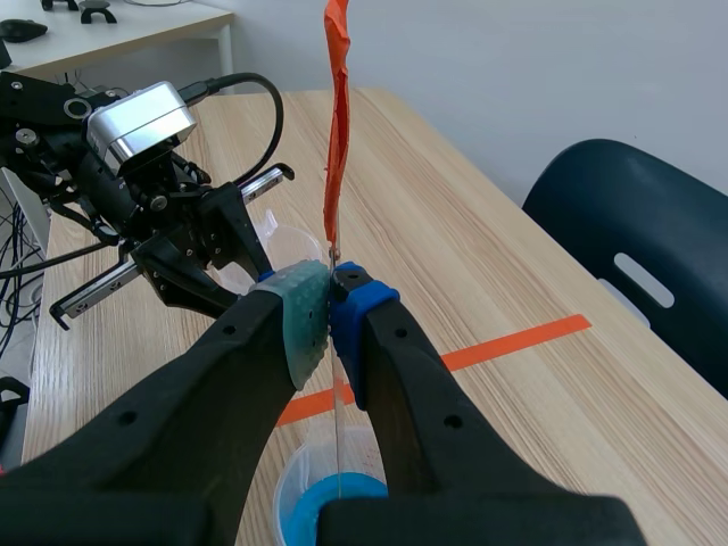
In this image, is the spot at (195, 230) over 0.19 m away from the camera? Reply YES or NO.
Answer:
YES
